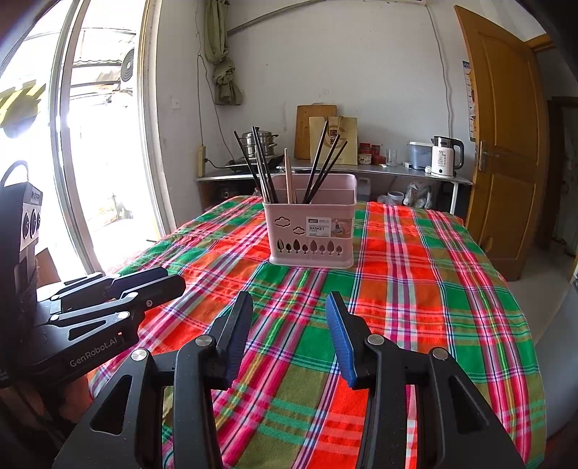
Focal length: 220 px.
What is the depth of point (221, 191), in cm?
164.8
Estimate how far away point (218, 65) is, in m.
1.365
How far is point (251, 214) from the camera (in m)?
0.623
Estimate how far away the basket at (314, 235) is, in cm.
34.5
